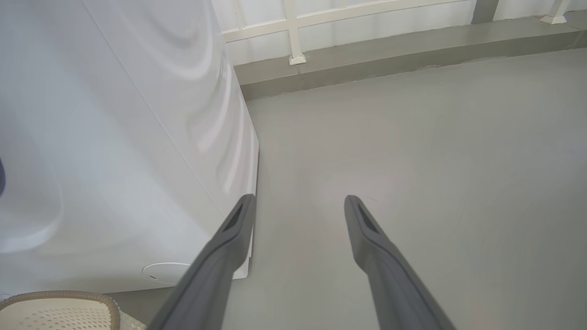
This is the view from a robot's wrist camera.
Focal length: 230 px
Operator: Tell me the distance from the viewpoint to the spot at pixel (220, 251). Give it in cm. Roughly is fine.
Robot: 7 cm.
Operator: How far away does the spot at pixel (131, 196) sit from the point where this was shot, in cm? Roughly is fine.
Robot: 23 cm.
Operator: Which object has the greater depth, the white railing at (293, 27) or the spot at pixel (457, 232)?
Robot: The white railing at (293, 27).
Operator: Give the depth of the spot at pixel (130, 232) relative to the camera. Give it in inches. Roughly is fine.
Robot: 11 in.
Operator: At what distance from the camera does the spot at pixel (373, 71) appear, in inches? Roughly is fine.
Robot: 37 in.
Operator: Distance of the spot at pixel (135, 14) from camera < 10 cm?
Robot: No.
